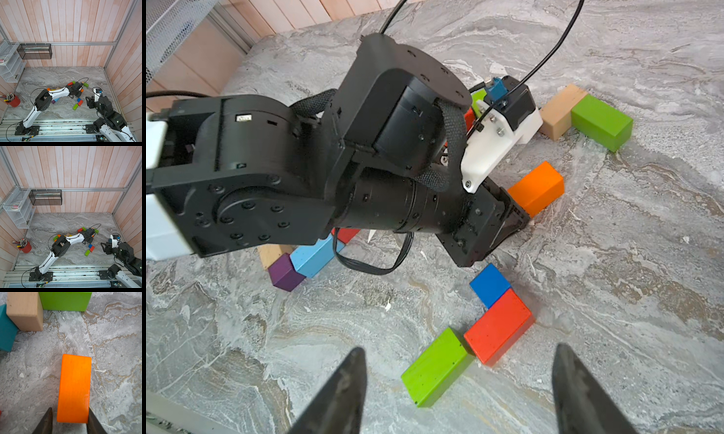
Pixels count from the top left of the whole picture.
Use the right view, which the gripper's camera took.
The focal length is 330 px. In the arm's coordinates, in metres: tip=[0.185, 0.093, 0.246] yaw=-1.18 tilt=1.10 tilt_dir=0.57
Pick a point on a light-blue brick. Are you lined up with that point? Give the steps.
Light-blue brick: at (316, 256)
Spot straight below the gripper: (556, 403)
Gap right in the image ~ -0.267 m
Gap up in the image ~ 0.145 m
Image right, in the arm's axes = (cos(yaw), sin(yaw)) = (cos(-1.18), sin(-1.18)) = (0.381, -0.925)
Image up, in the arm's axes = (-sin(yaw), cos(yaw)) = (0.925, 0.381)
Move = gap right * image right + gap up * image up = -0.267 * (0.381, -0.925) + 0.145 * (0.925, 0.381) = (0.032, 0.302) m
New position = tip + move = (0.185, 0.093) + (0.032, 0.302) = (0.217, 0.395) m
Length of the move = sqrt(0.032**2 + 0.302**2) = 0.304 m
Lined up (within 0.02 m)? 0.304 >= 0.02, so no
